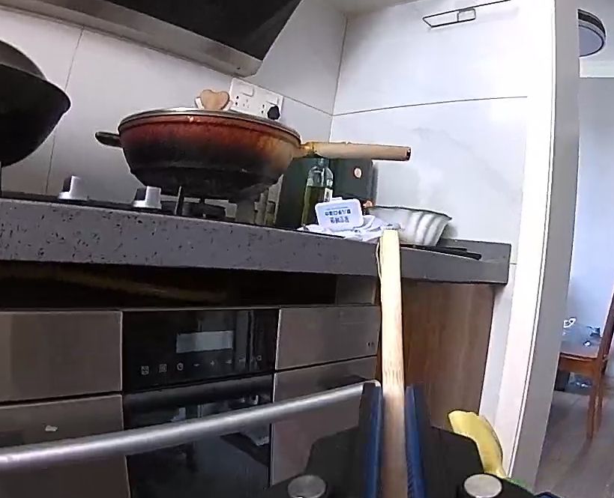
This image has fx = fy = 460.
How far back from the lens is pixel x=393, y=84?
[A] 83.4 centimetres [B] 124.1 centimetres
[B]
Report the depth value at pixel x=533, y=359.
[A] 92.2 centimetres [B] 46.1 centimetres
[A]
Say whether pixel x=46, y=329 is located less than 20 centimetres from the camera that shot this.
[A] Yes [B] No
[B]
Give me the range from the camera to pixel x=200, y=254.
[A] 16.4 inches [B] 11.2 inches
[A]
